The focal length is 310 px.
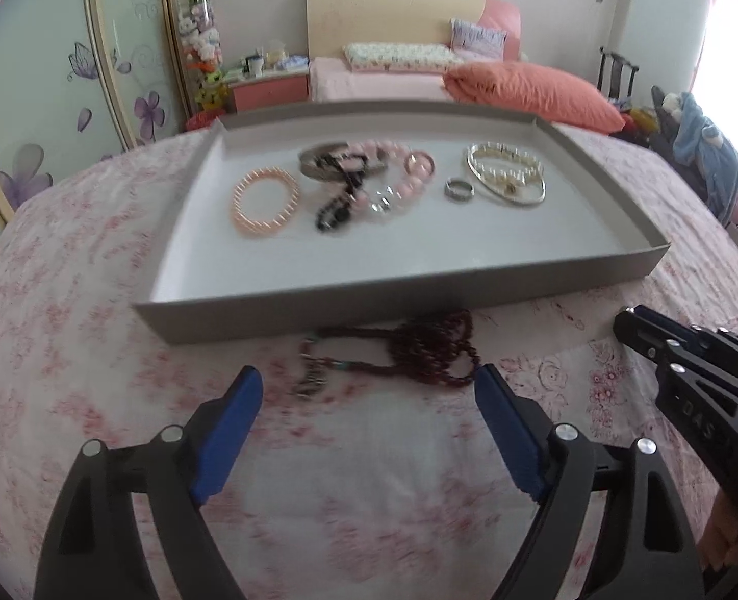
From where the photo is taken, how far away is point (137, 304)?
108 millimetres

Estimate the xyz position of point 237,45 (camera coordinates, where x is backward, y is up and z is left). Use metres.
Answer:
(-1.366, 1.609, 0.841)

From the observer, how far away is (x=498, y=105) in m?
0.875

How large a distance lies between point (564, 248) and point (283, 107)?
0.836ft

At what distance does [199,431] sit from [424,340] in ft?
0.322

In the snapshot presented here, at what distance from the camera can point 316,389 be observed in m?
0.128

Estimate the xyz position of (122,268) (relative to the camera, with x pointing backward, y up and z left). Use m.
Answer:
(-0.166, 0.020, 0.170)

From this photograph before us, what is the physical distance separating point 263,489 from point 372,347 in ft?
0.257

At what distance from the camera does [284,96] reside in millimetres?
1480

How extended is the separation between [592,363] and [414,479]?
0.111 meters

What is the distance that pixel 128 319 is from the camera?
0.143 meters

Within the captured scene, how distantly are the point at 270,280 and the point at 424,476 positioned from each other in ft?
0.396

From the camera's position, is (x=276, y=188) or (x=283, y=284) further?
(x=276, y=188)

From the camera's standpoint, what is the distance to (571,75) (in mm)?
902

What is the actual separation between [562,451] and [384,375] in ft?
0.270

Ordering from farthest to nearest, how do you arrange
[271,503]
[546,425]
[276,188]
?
[276,188], [271,503], [546,425]

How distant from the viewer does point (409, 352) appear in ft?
0.443

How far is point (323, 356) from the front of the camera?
0.450ft

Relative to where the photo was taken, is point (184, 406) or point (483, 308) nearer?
point (184, 406)

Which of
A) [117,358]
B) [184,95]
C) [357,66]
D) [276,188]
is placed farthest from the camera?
[184,95]

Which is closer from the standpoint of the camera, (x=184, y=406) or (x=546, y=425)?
(x=546, y=425)

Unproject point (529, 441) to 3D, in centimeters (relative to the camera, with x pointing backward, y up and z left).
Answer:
(-7.1, -3.9, -4.4)

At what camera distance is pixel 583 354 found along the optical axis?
0.137 m
